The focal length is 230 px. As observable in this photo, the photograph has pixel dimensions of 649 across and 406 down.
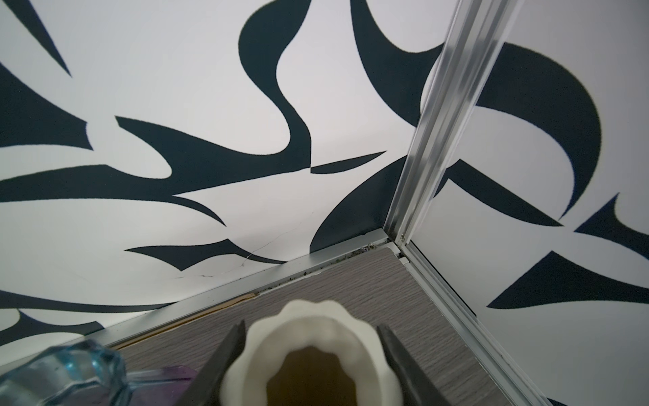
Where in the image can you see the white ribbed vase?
[309, 355]

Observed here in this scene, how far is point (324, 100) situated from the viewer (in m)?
0.218

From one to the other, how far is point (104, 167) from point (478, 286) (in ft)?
1.390

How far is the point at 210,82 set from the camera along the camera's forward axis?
0.174m

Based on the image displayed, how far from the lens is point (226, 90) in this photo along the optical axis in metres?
0.182

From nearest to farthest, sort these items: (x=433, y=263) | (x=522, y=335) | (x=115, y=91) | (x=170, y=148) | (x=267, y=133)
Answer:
(x=115, y=91) → (x=170, y=148) → (x=267, y=133) → (x=522, y=335) → (x=433, y=263)

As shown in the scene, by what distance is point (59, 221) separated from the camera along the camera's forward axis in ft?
0.618

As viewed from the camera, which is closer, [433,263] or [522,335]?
[522,335]

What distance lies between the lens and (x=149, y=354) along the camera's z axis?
23.6 centimetres

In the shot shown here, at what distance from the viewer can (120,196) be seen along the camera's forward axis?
0.197m

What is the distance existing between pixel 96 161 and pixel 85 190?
2.8 centimetres

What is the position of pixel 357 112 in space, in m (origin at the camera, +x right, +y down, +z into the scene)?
(0.047, -0.091, 0.241)

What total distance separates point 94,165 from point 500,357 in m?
0.454

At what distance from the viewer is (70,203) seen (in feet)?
0.603

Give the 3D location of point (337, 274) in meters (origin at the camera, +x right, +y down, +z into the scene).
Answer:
(0.033, 0.087, 0.305)

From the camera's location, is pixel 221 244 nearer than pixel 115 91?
No

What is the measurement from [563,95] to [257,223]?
30.4cm

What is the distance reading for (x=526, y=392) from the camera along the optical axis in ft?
0.818
